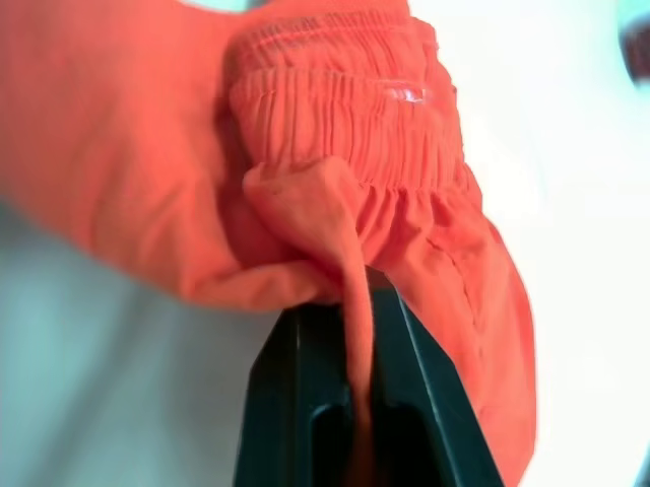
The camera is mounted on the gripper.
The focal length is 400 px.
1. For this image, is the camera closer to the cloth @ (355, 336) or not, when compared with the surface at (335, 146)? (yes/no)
yes
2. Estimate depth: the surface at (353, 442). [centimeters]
It's about 6.0 cm away.
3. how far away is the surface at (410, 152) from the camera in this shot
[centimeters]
Looks like 12.6 cm.
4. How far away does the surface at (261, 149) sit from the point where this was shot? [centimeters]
Depth: 8.9 cm.
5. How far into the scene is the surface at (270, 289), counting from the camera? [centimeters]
6.8 cm or so.
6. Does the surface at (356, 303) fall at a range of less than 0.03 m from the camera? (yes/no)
no
